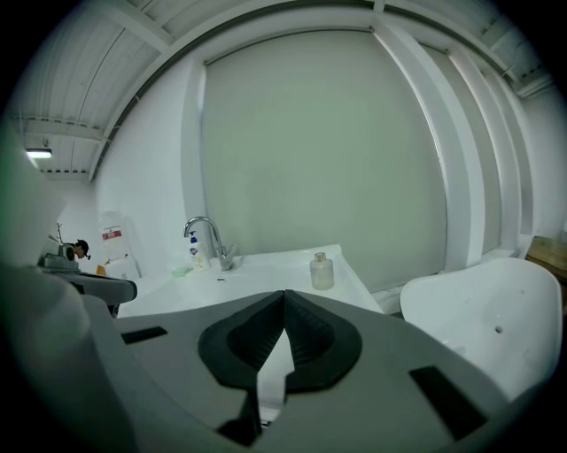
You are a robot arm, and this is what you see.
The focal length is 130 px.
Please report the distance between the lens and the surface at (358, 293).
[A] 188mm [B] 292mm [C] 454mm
[B] 292mm
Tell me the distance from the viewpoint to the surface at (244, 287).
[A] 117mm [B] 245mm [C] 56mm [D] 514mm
[D] 514mm
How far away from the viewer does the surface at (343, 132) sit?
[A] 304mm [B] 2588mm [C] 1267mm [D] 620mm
[D] 620mm
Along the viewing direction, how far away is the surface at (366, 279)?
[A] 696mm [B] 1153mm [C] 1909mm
[A] 696mm
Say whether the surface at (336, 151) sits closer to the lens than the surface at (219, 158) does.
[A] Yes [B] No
[A] Yes
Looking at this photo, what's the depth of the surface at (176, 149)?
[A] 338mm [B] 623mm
[B] 623mm
